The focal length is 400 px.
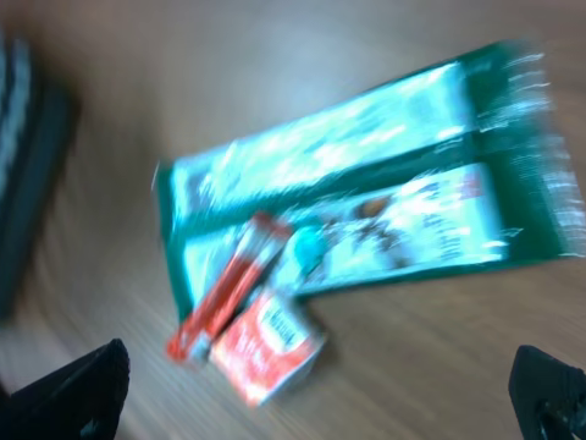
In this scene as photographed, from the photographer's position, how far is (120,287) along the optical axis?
0.401m

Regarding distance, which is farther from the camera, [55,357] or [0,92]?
[55,357]

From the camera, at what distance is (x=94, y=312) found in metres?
0.417

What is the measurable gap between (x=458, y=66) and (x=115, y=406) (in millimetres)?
264

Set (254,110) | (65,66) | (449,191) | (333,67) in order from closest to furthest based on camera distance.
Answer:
(449,191), (333,67), (254,110), (65,66)

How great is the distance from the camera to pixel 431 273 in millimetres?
252

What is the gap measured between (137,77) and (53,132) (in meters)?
0.119

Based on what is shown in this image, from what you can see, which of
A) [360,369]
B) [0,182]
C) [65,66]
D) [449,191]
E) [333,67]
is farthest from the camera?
[65,66]

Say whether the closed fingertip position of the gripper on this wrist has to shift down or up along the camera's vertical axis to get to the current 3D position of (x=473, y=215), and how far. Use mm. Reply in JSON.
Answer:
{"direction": "up", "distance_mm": 37}

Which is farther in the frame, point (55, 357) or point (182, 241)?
point (55, 357)

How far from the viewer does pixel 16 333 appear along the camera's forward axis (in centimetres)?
48.0

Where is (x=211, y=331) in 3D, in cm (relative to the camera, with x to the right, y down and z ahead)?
(-6.4, 8.9, 32.1)

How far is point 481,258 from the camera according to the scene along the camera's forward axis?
9.29 inches

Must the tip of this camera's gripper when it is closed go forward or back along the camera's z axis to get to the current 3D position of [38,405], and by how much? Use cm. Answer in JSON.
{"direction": "back", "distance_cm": 2.6}

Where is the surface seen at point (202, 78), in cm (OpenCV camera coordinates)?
(-8.3, -13.0, 37.0)

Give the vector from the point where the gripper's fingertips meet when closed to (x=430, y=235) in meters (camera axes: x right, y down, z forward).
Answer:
(0.082, -0.025, 0.155)

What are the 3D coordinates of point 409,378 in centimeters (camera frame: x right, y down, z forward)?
(7.9, 10.6, 26.1)

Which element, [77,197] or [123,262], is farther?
[77,197]

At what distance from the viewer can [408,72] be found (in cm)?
27.6

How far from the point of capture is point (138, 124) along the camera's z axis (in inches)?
15.98

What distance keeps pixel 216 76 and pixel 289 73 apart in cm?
7.6

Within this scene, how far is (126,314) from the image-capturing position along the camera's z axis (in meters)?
0.394

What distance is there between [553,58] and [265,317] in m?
0.251

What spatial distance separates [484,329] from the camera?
0.241 metres

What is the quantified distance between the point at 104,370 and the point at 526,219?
0.231 m

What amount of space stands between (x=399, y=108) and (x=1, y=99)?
0.383 meters

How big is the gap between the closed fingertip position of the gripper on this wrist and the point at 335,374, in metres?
0.209
